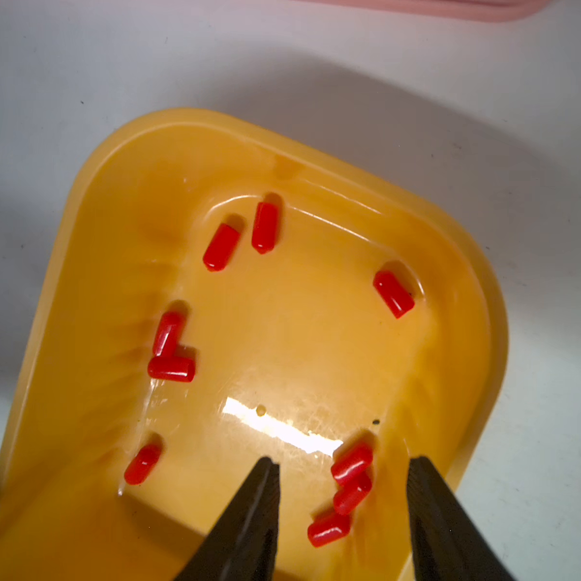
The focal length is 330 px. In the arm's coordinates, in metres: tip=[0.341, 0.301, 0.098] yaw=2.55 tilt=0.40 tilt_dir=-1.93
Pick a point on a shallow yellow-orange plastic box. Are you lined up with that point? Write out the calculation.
Shallow yellow-orange plastic box: at (314, 370)
Where the gripper would land: (355, 375)
Error right in the picture ≈ -0.022 m
Error up in the picture ≈ 0.002 m
Picture right, in the arm's axes = (cos(yaw), sin(yaw)) = (cos(2.55), sin(2.55)) = (-0.830, 0.558)
Picture up, in the arm's axes = (-sin(yaw), cos(yaw)) = (-0.558, -0.830)
Move = error right × picture right + error up × picture up = -0.022 × (-0.830, 0.558) + 0.002 × (-0.558, -0.830) = (0.017, -0.014) m
Target = tip + move = (0.341, 0.301) + (0.017, -0.014) = (0.358, 0.287) m
Length of the move = √(0.017² + (-0.014)²) = 0.022 m
Lined up (within 0.02 m)? 0.022 ≥ 0.02, so no
